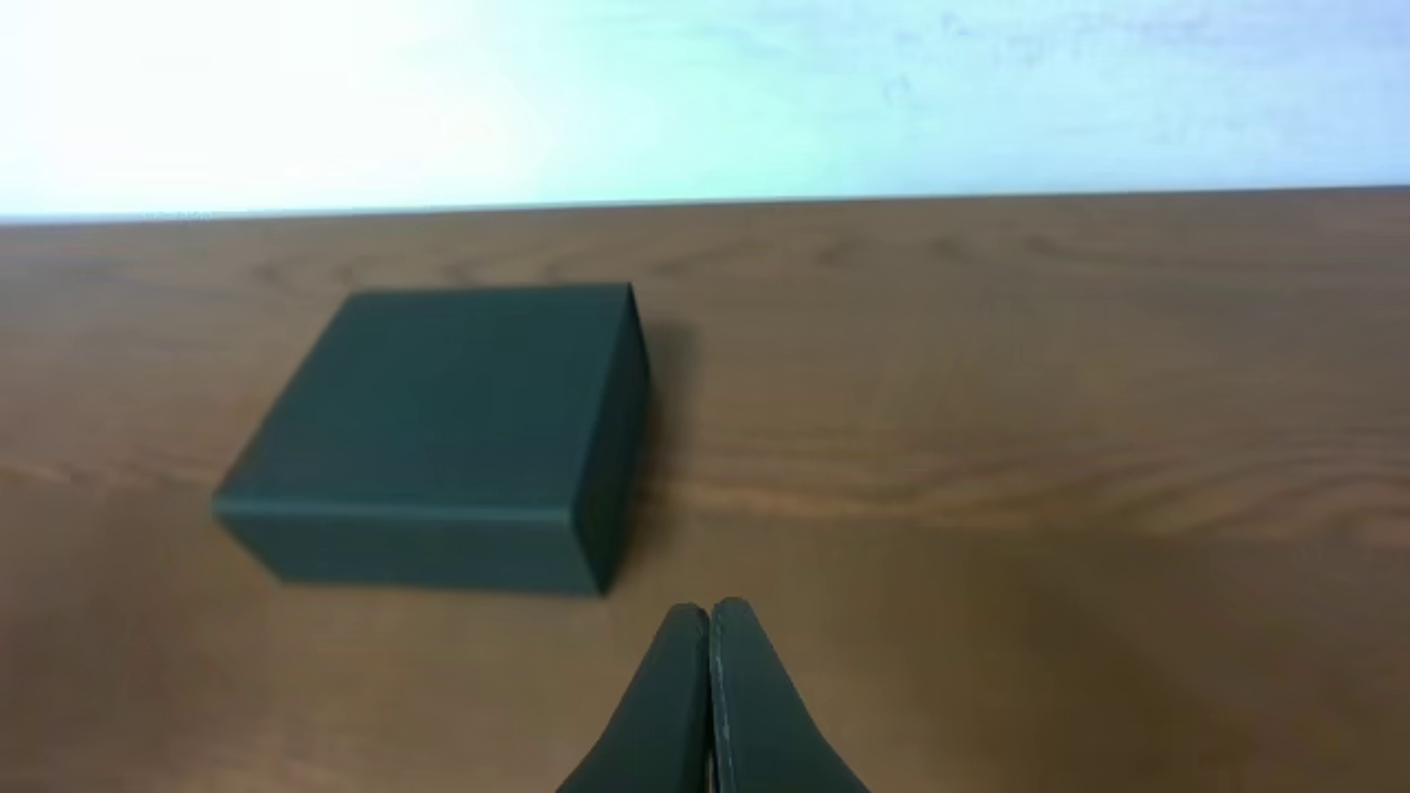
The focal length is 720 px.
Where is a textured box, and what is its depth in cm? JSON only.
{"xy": [437, 461], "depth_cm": 37.4}
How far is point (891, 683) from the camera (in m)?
0.350
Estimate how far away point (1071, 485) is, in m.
0.417
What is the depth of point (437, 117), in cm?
68.1
